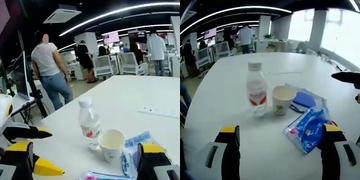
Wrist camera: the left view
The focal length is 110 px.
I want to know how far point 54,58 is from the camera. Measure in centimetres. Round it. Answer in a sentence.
The camera sees point 54,58 at a depth of 129cm.
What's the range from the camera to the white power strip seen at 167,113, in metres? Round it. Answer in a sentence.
Measured from the camera, the white power strip seen at 167,113 is 0.38m away.
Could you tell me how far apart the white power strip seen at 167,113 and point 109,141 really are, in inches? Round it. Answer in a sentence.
The distance from the white power strip seen at 167,113 to point 109,141 is 13in.
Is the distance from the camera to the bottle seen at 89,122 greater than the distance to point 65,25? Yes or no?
No.
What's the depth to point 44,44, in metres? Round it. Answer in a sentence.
The distance from the camera to point 44,44 is 1.20m.
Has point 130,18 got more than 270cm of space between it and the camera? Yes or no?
Yes.
